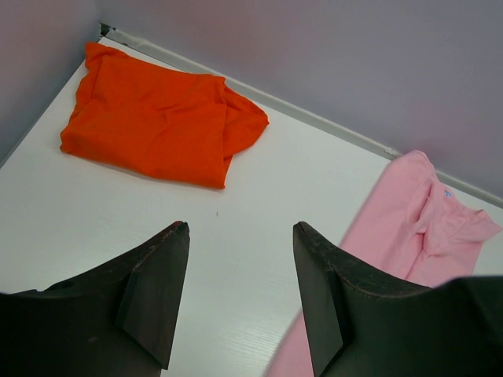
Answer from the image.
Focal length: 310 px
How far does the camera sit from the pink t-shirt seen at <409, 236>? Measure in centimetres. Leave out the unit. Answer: 55.3
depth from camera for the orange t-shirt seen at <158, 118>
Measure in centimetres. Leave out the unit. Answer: 45.8
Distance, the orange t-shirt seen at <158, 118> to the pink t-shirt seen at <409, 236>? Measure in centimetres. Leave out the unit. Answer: 47.4
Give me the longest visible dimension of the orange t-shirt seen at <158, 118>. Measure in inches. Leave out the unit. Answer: 10.8
